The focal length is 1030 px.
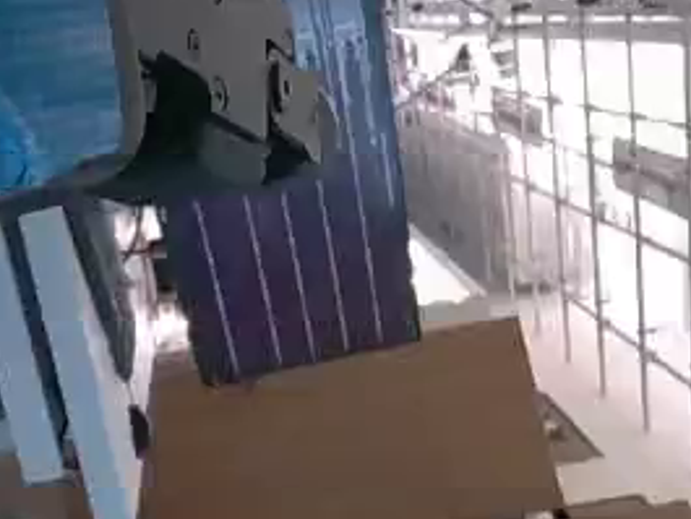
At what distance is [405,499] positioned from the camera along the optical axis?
3296mm

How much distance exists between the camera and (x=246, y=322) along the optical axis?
4.902 feet

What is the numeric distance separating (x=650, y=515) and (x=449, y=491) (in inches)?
23.11

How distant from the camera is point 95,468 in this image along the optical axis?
1.329 m

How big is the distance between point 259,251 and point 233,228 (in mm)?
50

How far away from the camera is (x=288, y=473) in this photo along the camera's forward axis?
3337 mm

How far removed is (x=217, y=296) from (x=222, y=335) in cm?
6.3

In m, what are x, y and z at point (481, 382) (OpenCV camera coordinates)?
(0.447, 0.421, 3.571)

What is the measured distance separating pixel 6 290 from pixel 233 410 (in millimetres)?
2280

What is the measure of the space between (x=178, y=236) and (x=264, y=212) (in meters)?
0.125

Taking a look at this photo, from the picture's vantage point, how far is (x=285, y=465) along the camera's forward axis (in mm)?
3350

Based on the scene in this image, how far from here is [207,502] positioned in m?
3.262

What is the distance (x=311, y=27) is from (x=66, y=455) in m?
0.641

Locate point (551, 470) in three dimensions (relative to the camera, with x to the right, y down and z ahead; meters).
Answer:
(0.651, 0.683, 3.388)

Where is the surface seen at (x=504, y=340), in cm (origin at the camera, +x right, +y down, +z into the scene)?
(53.4, 28.8, 368.0)

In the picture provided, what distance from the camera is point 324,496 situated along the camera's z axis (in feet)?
10.794

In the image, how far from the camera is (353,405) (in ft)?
11.456

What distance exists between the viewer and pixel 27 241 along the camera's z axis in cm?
124.2
